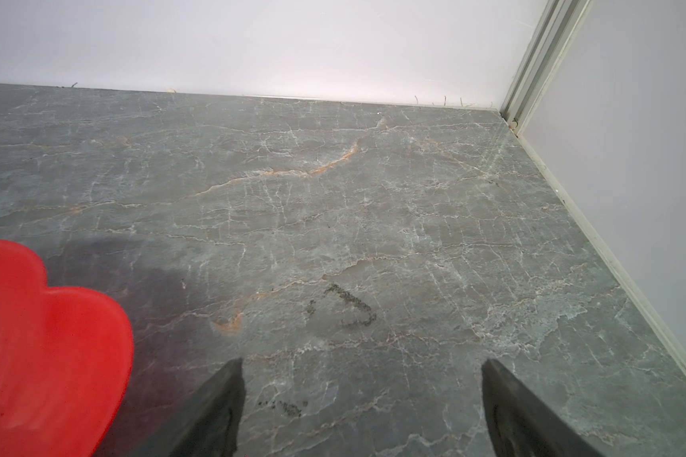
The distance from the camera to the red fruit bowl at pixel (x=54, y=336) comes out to 13.3 centimetres.
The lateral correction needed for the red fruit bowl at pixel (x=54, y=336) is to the left.
